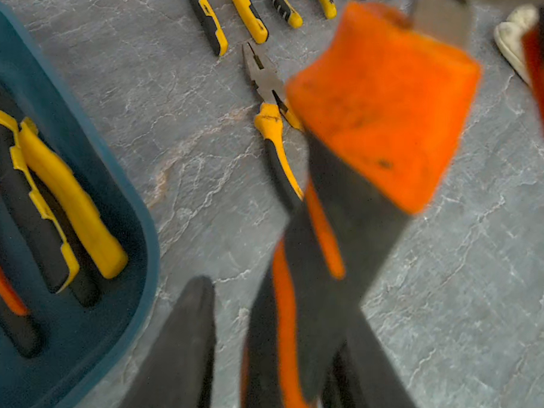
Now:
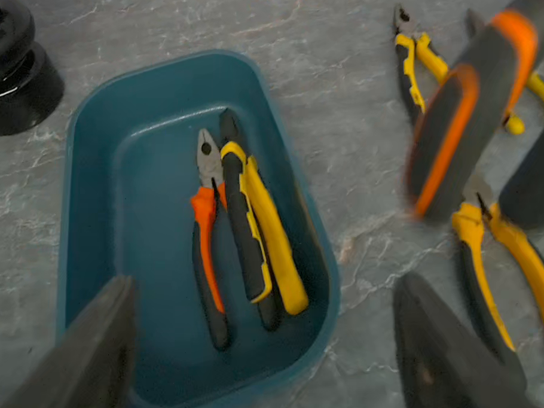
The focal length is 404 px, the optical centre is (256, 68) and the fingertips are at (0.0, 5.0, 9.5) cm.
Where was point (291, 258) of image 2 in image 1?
[99, 219]
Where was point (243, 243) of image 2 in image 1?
[31, 230]
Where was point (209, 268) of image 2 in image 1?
out of view
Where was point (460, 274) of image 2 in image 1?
[268, 171]
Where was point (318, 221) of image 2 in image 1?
[121, 171]
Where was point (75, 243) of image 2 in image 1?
out of view
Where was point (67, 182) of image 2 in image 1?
out of view
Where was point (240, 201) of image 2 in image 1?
[17, 181]
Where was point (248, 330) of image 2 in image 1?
[63, 317]
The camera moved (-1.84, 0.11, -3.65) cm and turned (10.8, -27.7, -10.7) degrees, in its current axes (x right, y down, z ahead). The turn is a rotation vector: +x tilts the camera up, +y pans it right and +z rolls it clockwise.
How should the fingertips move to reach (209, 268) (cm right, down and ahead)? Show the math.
Same point in image 1: out of view, so can't triangulate
Estimated depth ≈ 29.3 cm
Right of the camera ≈ -3.4 cm
Down from the camera ≈ 13.6 cm
Offset = (right, down, depth) - fingertips = (-3.4, 13.6, 29.3) - (0.0, 5.0, 9.5) = (-3.4, 8.6, 19.8) cm
Between the fingers? no
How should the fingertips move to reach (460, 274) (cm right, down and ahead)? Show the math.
Same point in image 1: (268, 171)
Lens distortion: small, but non-square pixels can throw off triangulation
Estimated depth ≈ 29.0 cm
Right of the camera ≈ 14.6 cm
Down from the camera ≈ 13.9 cm
Offset = (right, down, depth) - fingertips = (14.6, 13.9, 29.0) - (0.0, 5.0, 9.5) = (14.6, 8.9, 19.5) cm
Between the fingers? no
